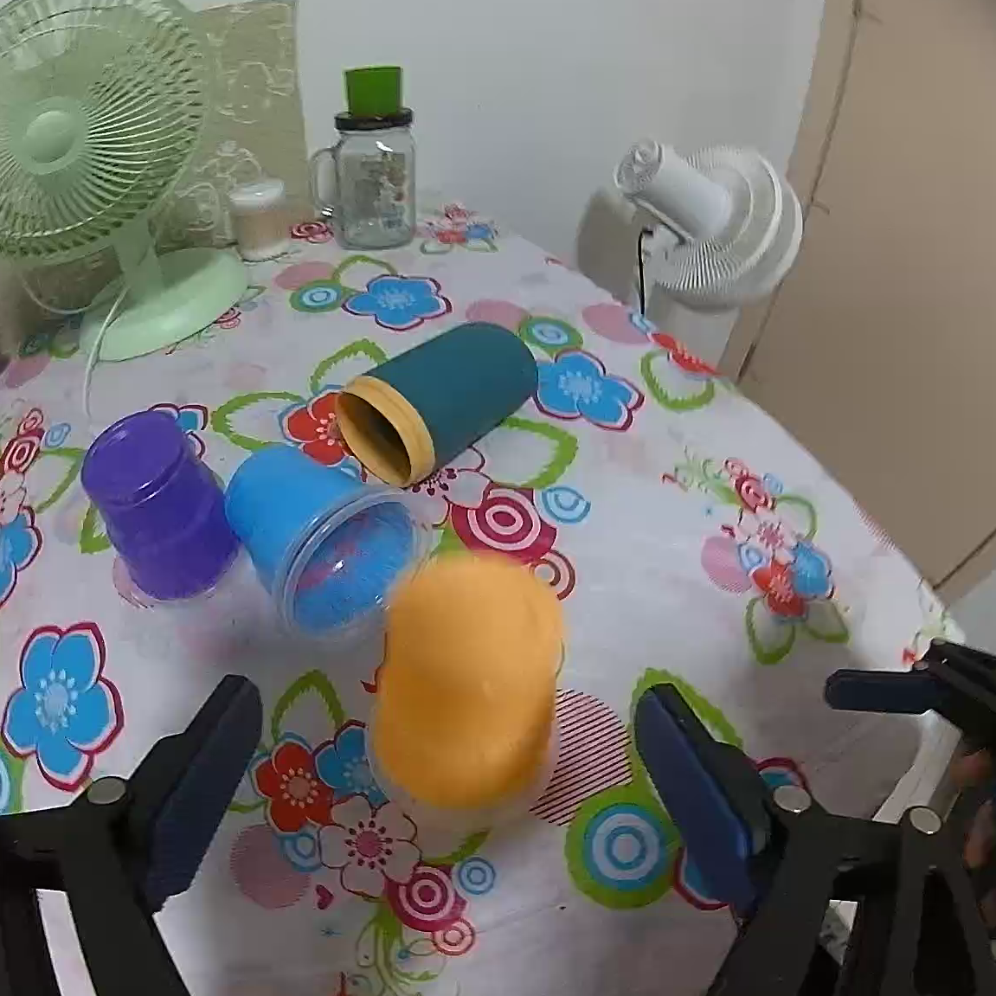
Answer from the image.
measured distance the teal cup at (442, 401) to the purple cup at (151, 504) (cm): 14.8
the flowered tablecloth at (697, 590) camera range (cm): 25.7
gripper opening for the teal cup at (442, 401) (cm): 6.3
